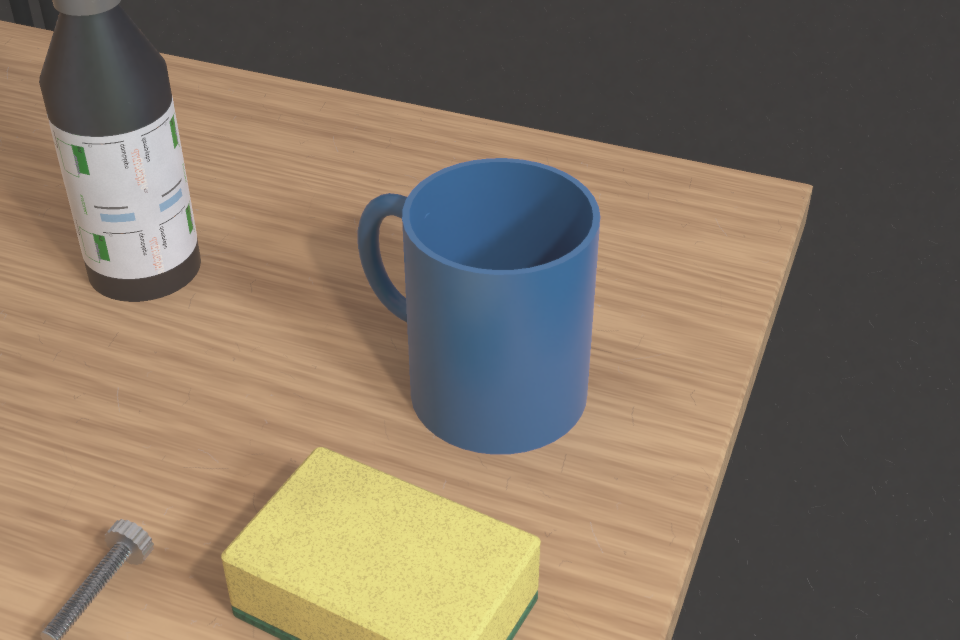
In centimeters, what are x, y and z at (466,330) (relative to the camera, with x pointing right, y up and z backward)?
(-0.6, -0.4, -53.5)

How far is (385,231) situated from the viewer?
0.70 meters

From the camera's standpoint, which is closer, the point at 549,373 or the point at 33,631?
the point at 33,631

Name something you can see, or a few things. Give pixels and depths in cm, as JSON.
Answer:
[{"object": "sponge", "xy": [377, 561], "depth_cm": 48.6}]

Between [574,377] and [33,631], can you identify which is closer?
[33,631]

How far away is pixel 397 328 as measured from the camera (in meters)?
0.64

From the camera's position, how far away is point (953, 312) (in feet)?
5.73

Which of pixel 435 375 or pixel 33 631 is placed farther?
pixel 435 375

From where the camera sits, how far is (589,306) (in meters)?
0.56

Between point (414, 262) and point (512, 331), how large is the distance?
0.162 feet

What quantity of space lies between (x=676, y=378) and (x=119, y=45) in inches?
11.72

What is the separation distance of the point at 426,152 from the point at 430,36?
161.6 cm

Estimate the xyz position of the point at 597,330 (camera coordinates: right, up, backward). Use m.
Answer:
(0.058, -0.005, -0.643)

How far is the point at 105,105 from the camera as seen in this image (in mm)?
586

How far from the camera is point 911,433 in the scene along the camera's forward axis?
157.4 cm

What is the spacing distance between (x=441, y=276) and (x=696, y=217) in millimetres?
237

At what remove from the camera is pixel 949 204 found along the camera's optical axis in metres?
1.94

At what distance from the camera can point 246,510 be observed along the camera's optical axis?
55.4 centimetres
